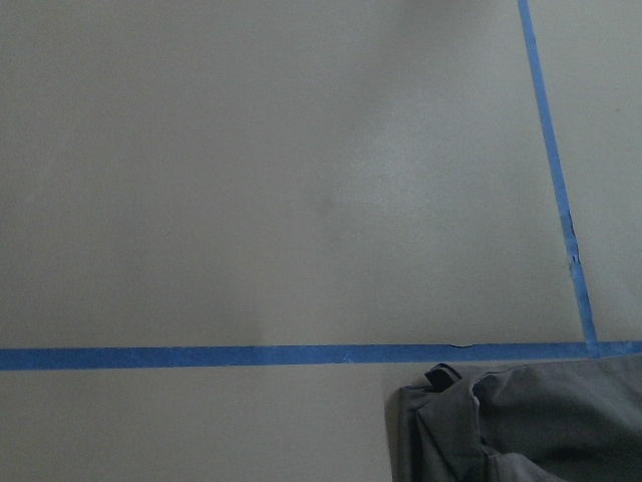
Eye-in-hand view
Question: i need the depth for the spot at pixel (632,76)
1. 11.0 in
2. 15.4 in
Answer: 2

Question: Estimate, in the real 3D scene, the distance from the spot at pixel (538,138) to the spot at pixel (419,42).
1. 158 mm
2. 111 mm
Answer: 2

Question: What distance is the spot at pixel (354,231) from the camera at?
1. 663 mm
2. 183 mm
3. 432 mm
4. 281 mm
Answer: 4

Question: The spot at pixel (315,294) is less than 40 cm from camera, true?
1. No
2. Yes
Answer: 2

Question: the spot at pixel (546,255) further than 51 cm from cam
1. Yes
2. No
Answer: 2

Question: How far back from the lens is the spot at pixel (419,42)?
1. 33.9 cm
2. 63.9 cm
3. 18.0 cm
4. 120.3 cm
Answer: 1

